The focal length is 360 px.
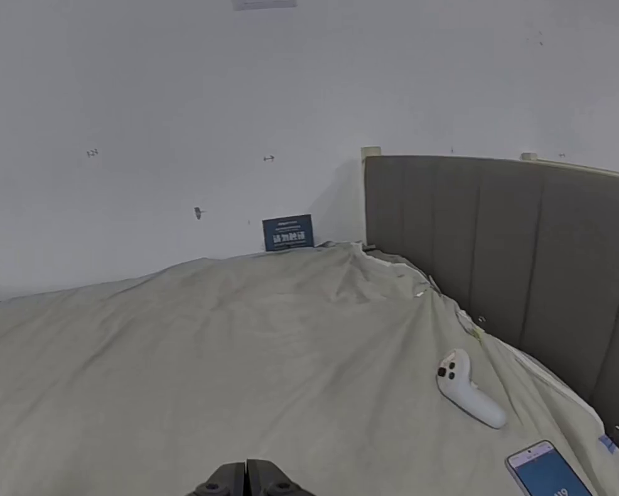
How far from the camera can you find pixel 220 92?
114.0 centimetres

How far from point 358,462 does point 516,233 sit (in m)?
0.415

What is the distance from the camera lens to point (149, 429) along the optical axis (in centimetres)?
41.0

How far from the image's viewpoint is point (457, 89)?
1325 mm

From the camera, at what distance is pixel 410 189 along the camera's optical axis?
87.8 centimetres

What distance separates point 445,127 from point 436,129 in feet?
0.142

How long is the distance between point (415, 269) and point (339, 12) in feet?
3.254

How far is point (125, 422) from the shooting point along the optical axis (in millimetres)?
420

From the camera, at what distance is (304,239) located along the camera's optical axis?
1322 mm

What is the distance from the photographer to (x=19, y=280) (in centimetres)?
108.3

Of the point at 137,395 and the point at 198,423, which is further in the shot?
the point at 137,395

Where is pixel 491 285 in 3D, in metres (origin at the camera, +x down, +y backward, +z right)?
(0.054, -0.588, 0.324)

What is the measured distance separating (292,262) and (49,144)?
96.5 cm

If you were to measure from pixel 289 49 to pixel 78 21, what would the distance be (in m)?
0.765

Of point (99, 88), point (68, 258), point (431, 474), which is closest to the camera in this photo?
point (431, 474)

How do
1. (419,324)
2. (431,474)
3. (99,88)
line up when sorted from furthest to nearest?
(99,88)
(419,324)
(431,474)

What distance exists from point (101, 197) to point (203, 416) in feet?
3.248

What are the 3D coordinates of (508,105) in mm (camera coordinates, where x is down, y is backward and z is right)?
(-655, -1390, 890)

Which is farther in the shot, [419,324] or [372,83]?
[372,83]

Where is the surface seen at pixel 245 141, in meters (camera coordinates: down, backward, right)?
(-0.371, -1.198, -0.211)

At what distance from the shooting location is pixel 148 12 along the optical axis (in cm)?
100.8

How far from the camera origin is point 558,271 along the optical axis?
43.2 cm

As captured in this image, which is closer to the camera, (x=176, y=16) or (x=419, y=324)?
(x=419, y=324)
